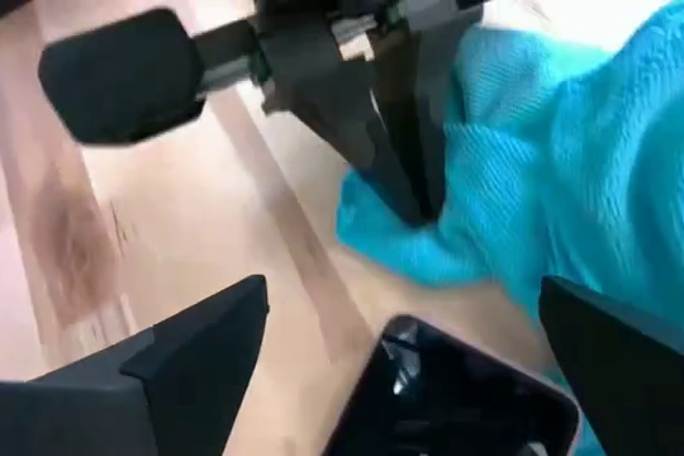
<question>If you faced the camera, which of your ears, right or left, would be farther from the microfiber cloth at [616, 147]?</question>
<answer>right</answer>
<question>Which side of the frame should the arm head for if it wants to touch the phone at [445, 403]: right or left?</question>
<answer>right</answer>
